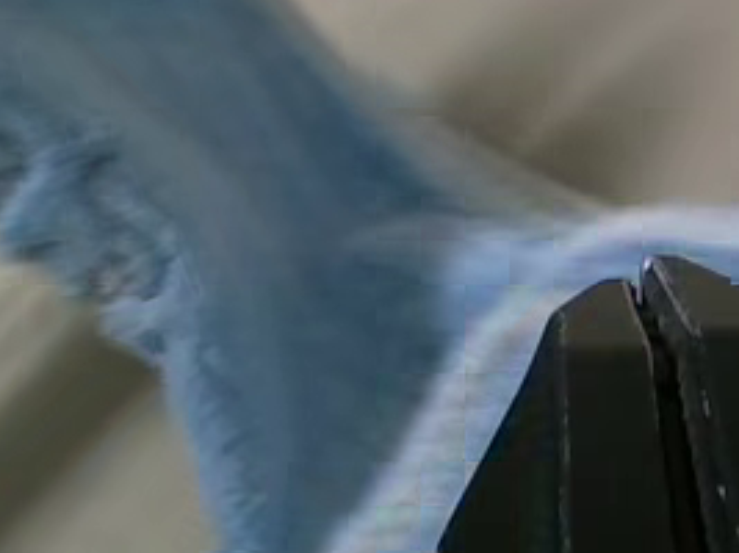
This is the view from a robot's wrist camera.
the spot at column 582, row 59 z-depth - 303 mm
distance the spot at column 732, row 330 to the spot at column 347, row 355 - 142 mm
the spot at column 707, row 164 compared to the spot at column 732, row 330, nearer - the spot at column 732, row 330
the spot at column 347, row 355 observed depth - 214 mm
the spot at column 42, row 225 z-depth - 207 mm
